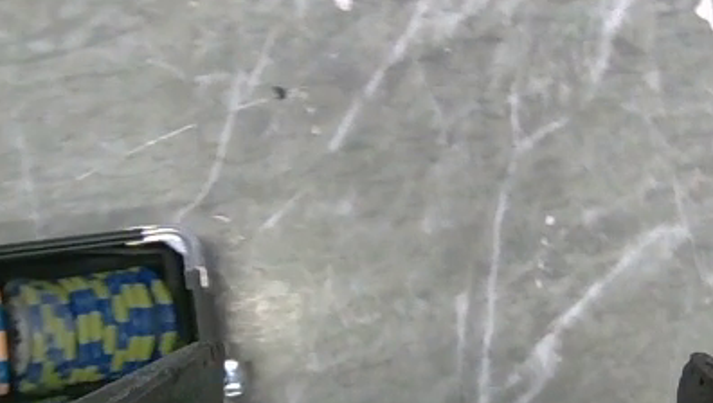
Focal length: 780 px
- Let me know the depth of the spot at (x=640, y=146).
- Roughly 0.356 m from the viewpoint.
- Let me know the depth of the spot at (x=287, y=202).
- Roughly 0.343 m from the viewpoint.
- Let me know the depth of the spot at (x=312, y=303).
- Roughly 0.336 m from the viewpoint.
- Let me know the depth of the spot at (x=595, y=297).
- Roughly 0.342 m from the viewpoint.
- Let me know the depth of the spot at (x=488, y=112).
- Roughly 0.355 m from the viewpoint.
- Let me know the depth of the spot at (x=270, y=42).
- Roughly 0.355 m from the viewpoint.
